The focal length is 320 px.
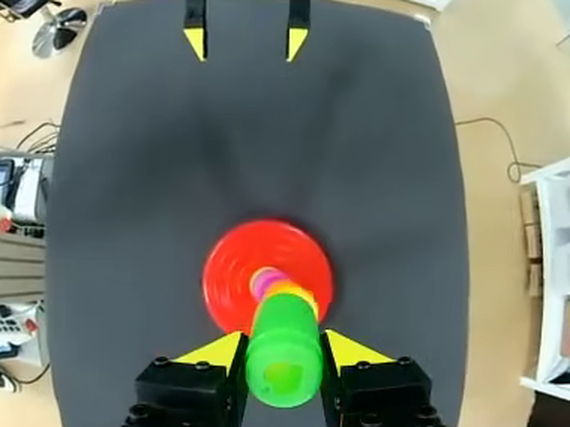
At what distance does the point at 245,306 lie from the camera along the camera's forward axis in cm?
38.8

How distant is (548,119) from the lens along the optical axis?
4.801 ft

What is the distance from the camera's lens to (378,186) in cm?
46.3

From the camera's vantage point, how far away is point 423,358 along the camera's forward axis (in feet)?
1.399

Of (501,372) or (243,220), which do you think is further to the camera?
(501,372)

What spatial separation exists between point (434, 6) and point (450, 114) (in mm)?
1606

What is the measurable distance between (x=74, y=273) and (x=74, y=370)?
15.3 cm

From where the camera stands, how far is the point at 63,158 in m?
0.411

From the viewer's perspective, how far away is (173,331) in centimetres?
39.3

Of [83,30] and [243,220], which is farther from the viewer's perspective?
[83,30]

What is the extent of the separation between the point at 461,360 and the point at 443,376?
1.70 inches

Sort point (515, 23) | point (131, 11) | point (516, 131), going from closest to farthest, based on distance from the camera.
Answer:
1. point (131, 11)
2. point (516, 131)
3. point (515, 23)

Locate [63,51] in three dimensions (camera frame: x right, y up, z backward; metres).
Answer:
(-1.180, 0.866, -1.215)

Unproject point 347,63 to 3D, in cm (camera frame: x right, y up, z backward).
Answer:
(10.5, 25.9, -49.6)

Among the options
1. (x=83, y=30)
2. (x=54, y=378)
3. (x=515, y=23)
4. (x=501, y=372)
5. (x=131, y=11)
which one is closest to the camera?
(x=54, y=378)

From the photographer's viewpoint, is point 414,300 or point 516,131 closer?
point 414,300

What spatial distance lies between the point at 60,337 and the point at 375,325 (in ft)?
1.570

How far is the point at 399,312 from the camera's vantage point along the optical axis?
0.435 m

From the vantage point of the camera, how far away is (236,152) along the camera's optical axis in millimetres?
446

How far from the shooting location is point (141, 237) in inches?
16.14

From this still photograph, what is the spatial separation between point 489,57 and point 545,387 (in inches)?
74.67

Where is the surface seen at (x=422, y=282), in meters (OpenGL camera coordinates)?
(0.210, -0.105, -0.446)

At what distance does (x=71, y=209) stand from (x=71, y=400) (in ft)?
0.997
